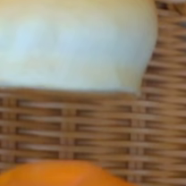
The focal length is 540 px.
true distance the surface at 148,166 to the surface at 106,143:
19 mm
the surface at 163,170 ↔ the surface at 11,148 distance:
61 mm
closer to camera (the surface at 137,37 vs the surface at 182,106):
the surface at 137,37
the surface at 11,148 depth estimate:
205 mm
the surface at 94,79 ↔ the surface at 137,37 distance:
19 mm
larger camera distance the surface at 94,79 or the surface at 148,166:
the surface at 148,166
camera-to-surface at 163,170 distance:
215 mm
